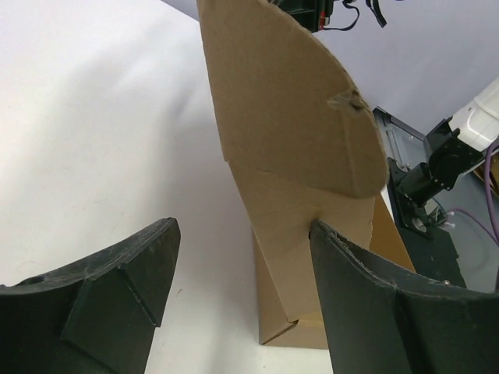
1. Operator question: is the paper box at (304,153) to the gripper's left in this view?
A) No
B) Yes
A
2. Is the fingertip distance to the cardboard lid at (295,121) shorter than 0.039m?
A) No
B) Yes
A
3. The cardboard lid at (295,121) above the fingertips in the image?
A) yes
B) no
A
